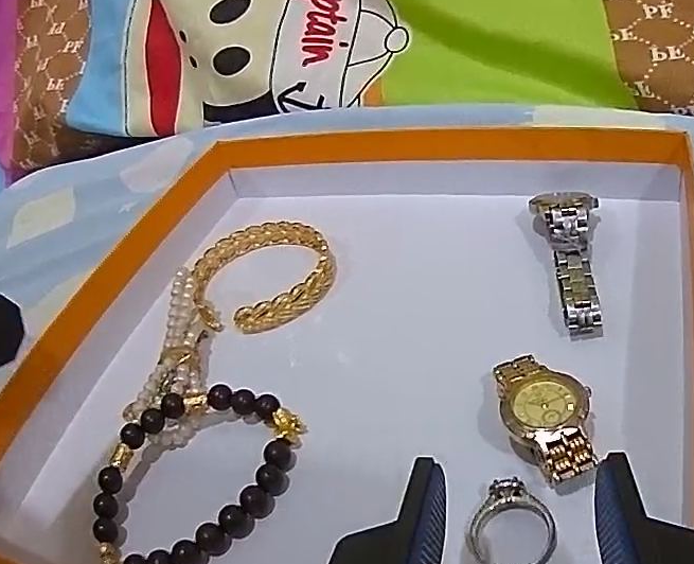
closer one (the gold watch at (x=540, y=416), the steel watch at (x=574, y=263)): The gold watch.
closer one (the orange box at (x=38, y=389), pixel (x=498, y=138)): The orange box at (x=38, y=389).
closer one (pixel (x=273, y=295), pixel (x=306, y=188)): Pixel (x=273, y=295).
